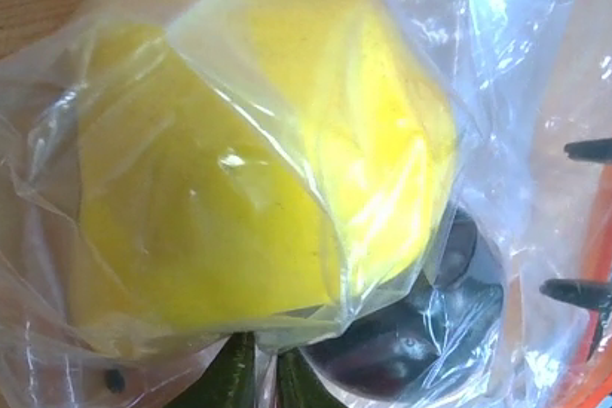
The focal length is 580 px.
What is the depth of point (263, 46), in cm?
10.4
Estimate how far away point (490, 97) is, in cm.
21.9
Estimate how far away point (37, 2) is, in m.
0.113
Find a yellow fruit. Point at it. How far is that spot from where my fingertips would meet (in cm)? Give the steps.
Where the fingertips would meet: pixel (263, 350), depth ≈ 14.9 cm
Yellow fruit: pixel (268, 132), depth ≈ 10.3 cm
Forward = object depth − fingertip depth = 10.3 − 14.9 = -4.6 cm
Right of the fingertips ≈ 0.1 cm
Down from the fingertips ≈ -4.4 cm
Total distance = √(forward² + right² + down²) = √((-4.6)² + 0.1² + (-4.4)²) = 6.4 cm
